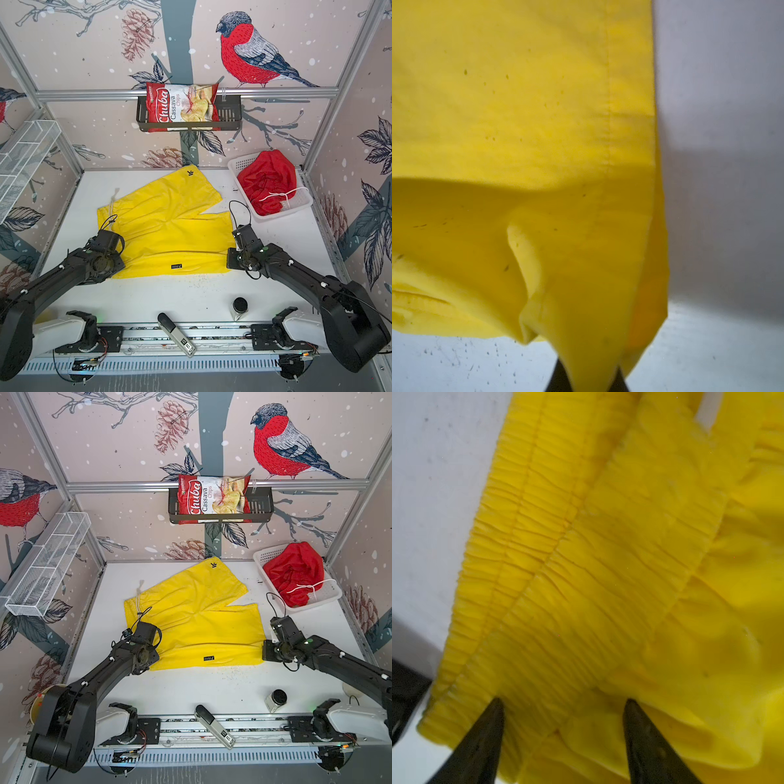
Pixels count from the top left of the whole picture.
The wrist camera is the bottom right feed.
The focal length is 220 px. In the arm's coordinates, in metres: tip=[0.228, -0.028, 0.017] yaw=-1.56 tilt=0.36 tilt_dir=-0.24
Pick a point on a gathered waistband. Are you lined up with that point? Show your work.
Gathered waistband: at (555, 582)
Where the gripper would land: (559, 710)
Offset right in the image: about -0.001 m
Offset up in the image: about 0.051 m
Image right, in the arm's axes = (cos(yaw), sin(yaw)) = (cos(-1.56), sin(-1.56)) = (0.011, -1.000)
Image up, in the arm's axes = (-sin(yaw), cos(yaw)) = (1.000, 0.011)
Move = offset right * image right + offset up * image up = -0.001 * (0.011, -1.000) + 0.051 * (1.000, 0.011) = (0.051, 0.002) m
New position = tip + move = (0.228, -0.028) + (0.051, 0.002) = (0.279, -0.026) m
Length of the move = sqrt(0.051^2 + 0.002^2) = 0.051 m
Lined up (within 0.02 m)? 0.051 >= 0.02, so no
